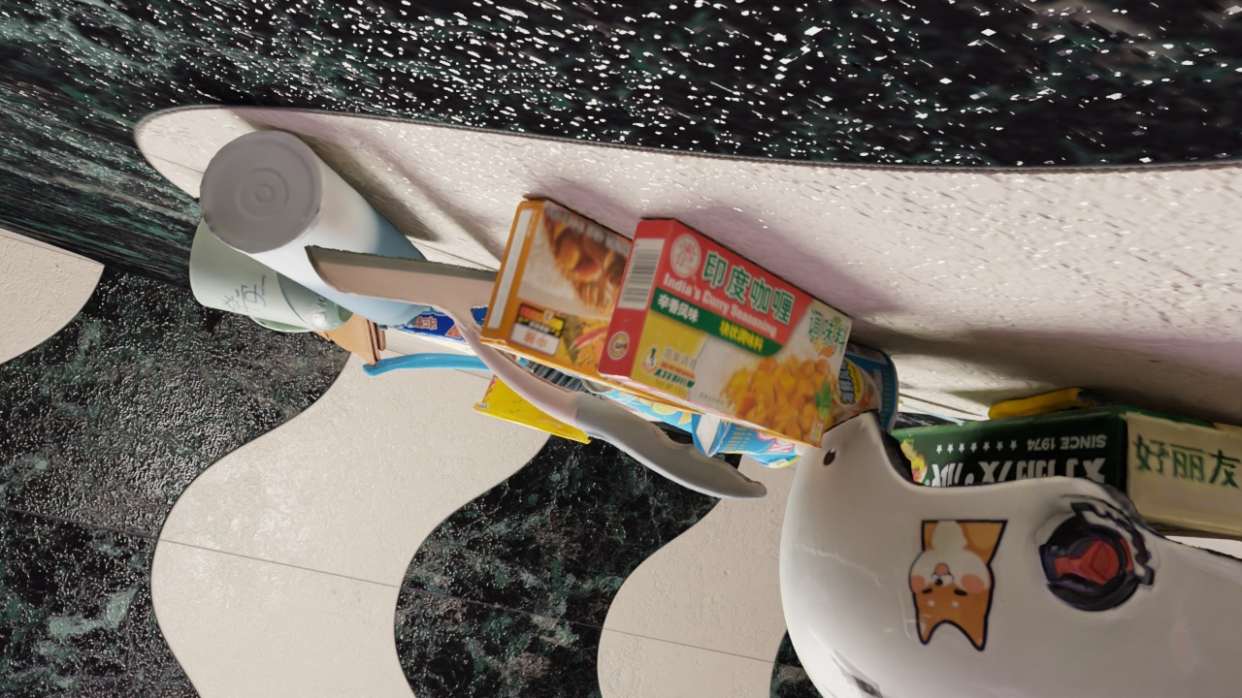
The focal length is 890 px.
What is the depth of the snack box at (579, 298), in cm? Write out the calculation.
Opposite edges: (482, 339), (673, 402)
Actual span across the view ≈ 10.8 cm
Apparent span = sqrt((673 - 482)^2 + (402 - 339)^2) = 201 px
Depth = focal length * actual span / apparent span = 890 * 10.8 / 201 = 47.8 cm
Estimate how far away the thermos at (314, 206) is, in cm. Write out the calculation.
Opposite edges: (200, 185), (426, 307)
Actual span across the view ≈ 15.6 cm
Apparent span = sqrt((426 - 200)^2 + (307 - 185)^2) = 257 px
Depth = focal length * actual span / apparent span = 890 * 15.6 / 257 = 54.0 cm
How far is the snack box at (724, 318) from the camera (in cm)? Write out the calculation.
Opposite edges: (618, 292), (840, 366)
Actual span across the view ≈ 12.0 cm
Apparent span = sqrt((840 - 618)^2 + (366 - 292)^2) = 234 px
Depth = focal length * actual span / apparent span = 890 * 12.0 / 234 = 45.6 cm
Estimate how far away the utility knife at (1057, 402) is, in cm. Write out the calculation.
Opposite edges: (988, 412), (1107, 397)
Actual span across the view ≈ 7.8 cm
Apparent span = sqrt((1107 - 988)^2 + (412 - 397)^2) = 120 px
Depth = focal length * actual span / apparent span = 890 * 7.8 / 120 = 57.9 cm
